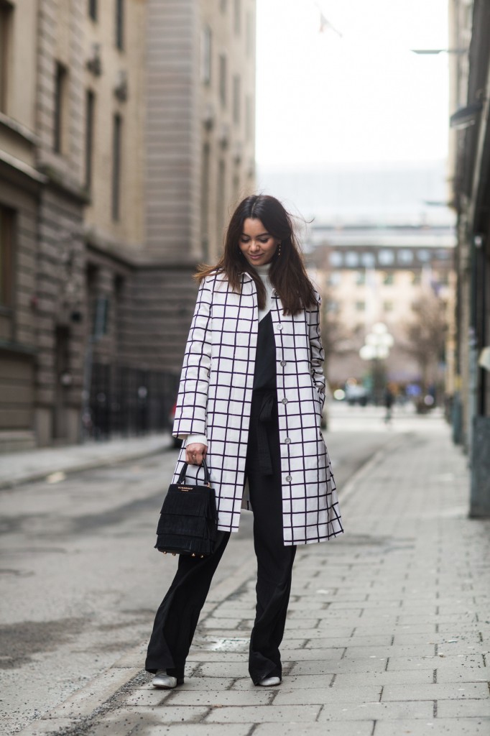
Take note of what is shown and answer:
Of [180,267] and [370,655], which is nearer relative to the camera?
[370,655]

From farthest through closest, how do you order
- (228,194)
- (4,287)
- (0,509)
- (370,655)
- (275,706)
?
(228,194) > (4,287) > (0,509) > (370,655) > (275,706)

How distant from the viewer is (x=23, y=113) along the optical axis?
23.3 m

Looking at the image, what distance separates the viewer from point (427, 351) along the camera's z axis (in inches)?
2756

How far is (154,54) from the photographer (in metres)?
37.5

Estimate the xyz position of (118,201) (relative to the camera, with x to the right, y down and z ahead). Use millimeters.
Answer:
(-3974, -5242, 35469)

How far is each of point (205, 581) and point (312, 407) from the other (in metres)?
0.79

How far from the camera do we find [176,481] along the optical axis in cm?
428

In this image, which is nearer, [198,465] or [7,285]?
[198,465]

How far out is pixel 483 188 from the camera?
39.7 feet

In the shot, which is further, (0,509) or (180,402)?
(0,509)

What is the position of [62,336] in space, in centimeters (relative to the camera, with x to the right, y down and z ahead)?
(-430, -76, 2659)

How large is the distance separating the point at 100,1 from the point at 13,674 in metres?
30.0

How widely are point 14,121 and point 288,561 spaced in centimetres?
1952

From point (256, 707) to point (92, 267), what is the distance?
94.3ft

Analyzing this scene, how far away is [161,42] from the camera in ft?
123

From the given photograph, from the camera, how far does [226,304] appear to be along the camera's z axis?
14.7ft

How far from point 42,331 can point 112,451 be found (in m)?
3.06

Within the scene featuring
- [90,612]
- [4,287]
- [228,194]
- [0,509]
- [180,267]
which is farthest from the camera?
[228,194]

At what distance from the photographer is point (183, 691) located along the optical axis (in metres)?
4.34

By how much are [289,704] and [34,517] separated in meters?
8.16

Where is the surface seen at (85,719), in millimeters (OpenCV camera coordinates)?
(-572, 1257, 4023)

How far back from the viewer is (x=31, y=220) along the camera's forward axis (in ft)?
77.9
